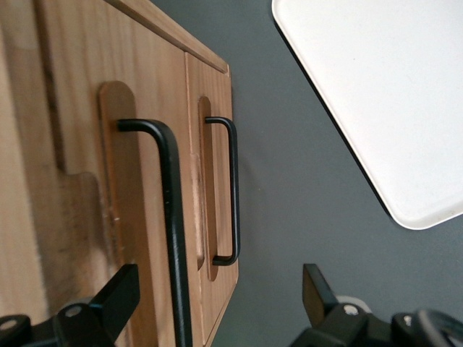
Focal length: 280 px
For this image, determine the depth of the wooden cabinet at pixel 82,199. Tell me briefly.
It's 13.2 cm away.

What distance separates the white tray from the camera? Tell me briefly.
That's 36.0 cm.

